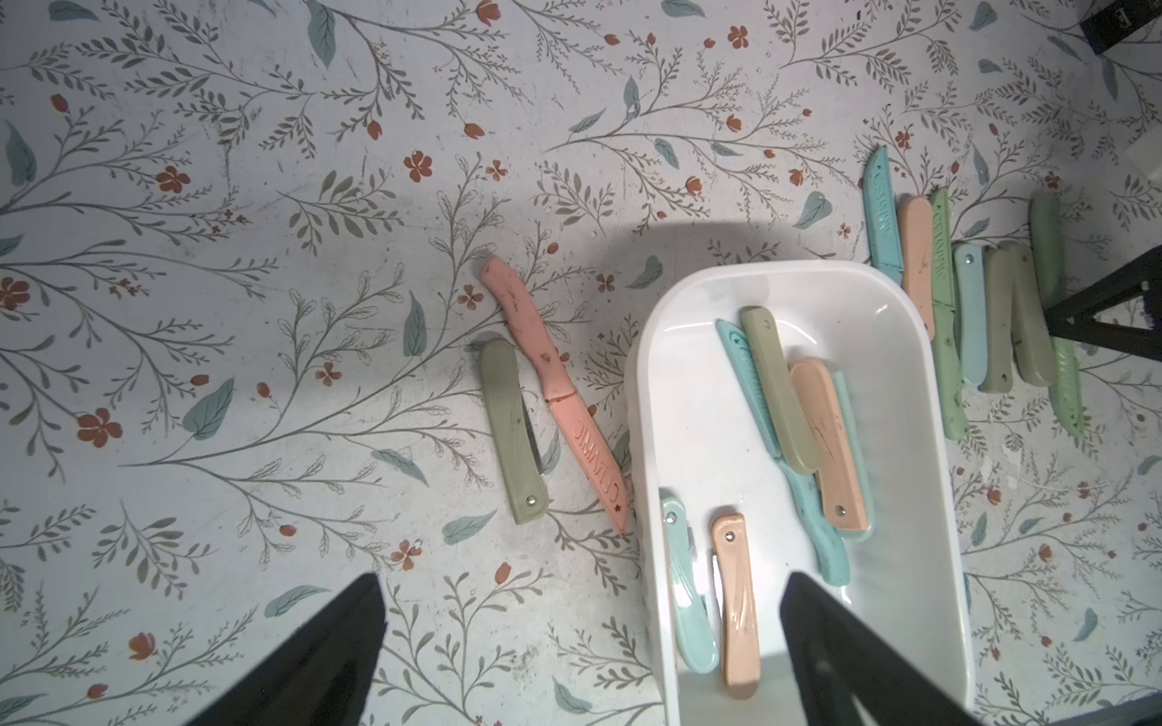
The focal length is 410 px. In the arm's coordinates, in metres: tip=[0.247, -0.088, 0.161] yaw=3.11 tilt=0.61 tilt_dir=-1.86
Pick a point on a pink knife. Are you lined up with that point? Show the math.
Pink knife: pixel (502, 281)
Going straight down, the gripper lands at: (536, 485)
Error right in the image ≈ -0.021 m
Error up in the image ≈ 0.110 m
Image right, in the arm's axes = (cos(yaw), sin(yaw)) = (cos(3.11), sin(3.11)) = (-1.000, 0.032)
Image up, in the arm's axes = (-sin(yaw), cos(yaw)) = (-0.032, -1.000)
Move = error right × image right + error up × image up = -0.021 × (-1.000, 0.032) + 0.110 × (-0.032, -1.000) = (0.017, -0.111) m
New position = tip + move = (0.247, -0.088) + (0.017, -0.111) = (0.264, -0.199) m
Length of the move = √(0.017² + (-0.111)²) = 0.112 m
Lined up (within 0.02 m)? 0.112 ≥ 0.02, so no
